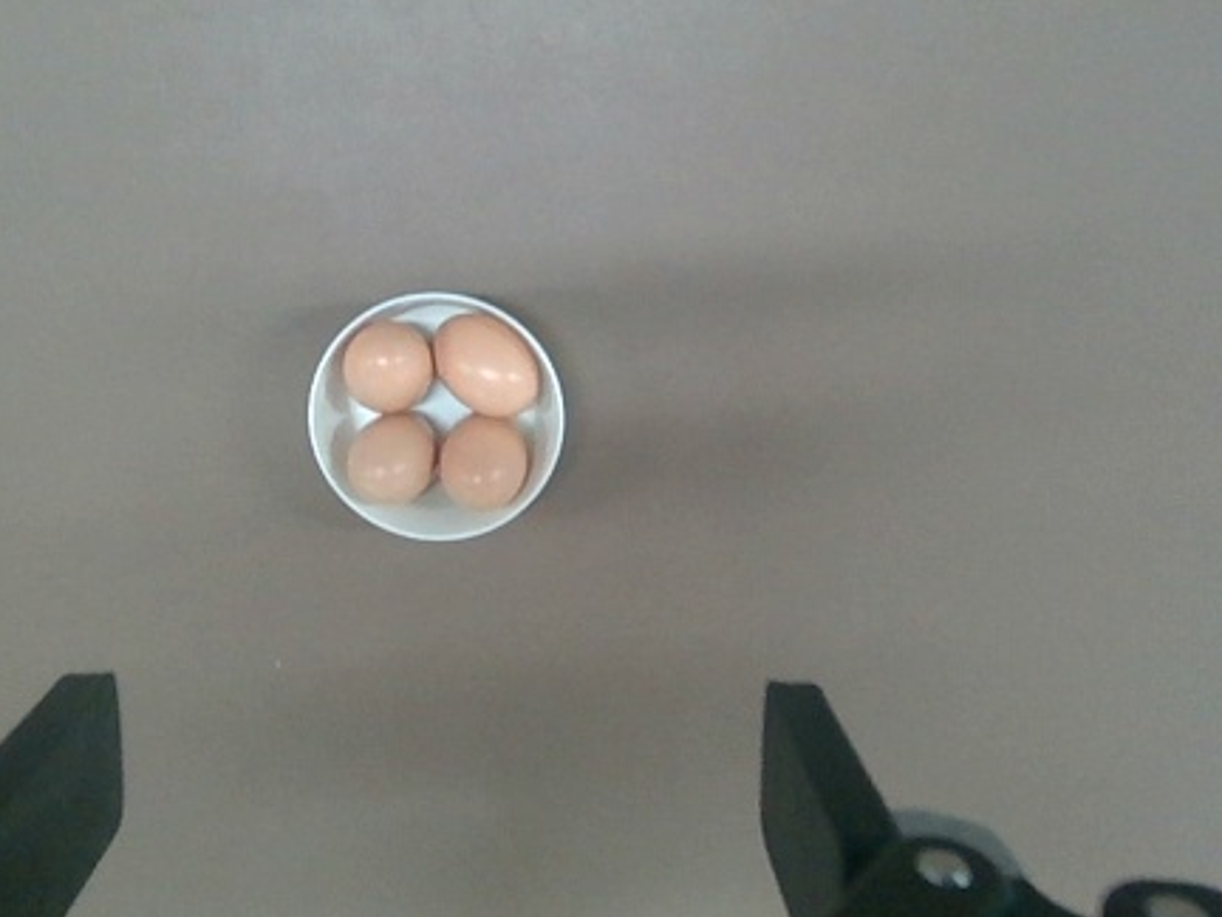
Question: If the gripper is at the image centre, which way, right or left, must it move in the image to reach the top egg at x=388, y=369?
A) right
B) left
Answer: B) left

Question: With a close-up lens at one fixed working distance, which of the bowl at x=434, y=516 or the top egg at x=388, y=369 would take less scanning to image completely?
A) the bowl
B) the top egg
Answer: B) the top egg

Question: If both were equally far from the lens, would the bowl at x=434, y=516 block more of the view behind it than the brown egg at x=482, y=355?
A) no
B) yes
Answer: B) yes

